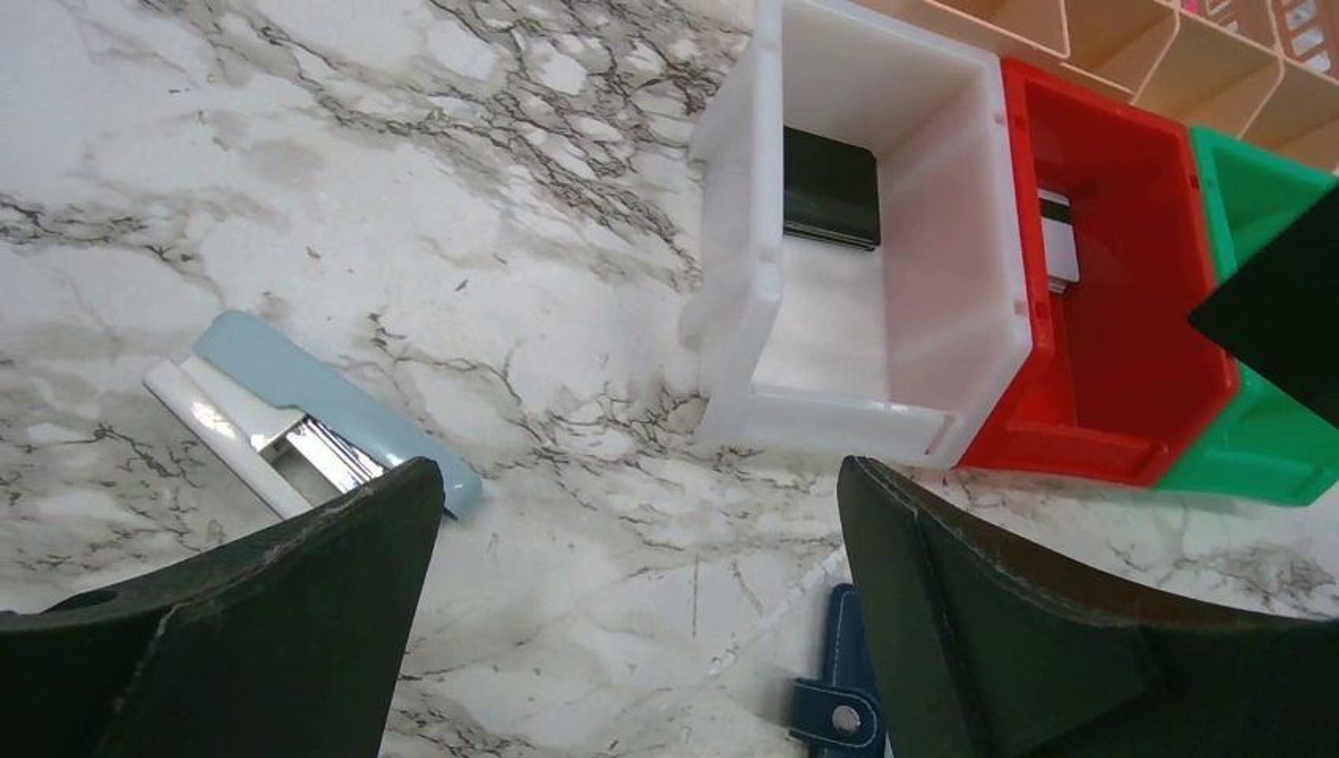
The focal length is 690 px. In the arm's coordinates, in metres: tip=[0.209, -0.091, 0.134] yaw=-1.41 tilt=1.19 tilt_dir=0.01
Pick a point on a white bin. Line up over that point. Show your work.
White bin: at (862, 346)
Going straight down, the gripper lands at: (543, 525)
Offset right in the picture ~ 0.150 m
Offset up in the picture ~ 0.088 m
Picture right, in the arm's axes = (cos(yaw), sin(yaw)) = (cos(-1.41), sin(-1.41)) = (0.160, -0.987)
Picture up, in the arm's axes = (-sin(yaw), cos(yaw)) = (0.987, 0.160)
Move = offset right * picture right + offset up * picture up = 0.150 * (0.160, -0.987) + 0.088 * (0.987, 0.160) = (0.111, -0.134) m
Target = tip + move = (0.209, -0.091) + (0.111, -0.134) = (0.320, -0.225) m
Distance to move = sqrt(0.111**2 + (-0.134)**2) = 0.174 m
Lined up already (within 0.02 m)? 0.174 >= 0.02, so no
